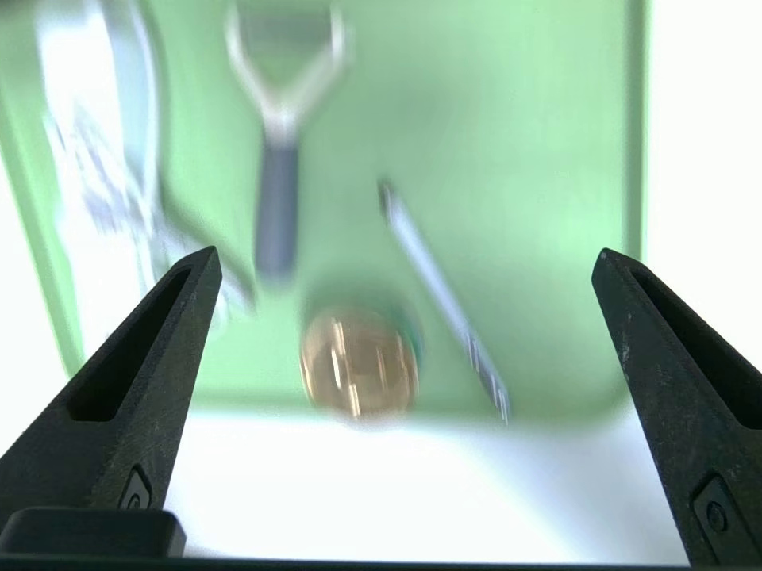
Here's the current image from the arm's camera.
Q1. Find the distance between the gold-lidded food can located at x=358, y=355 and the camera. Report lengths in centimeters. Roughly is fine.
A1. 28

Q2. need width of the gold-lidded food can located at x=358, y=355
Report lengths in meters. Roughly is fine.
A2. 0.06

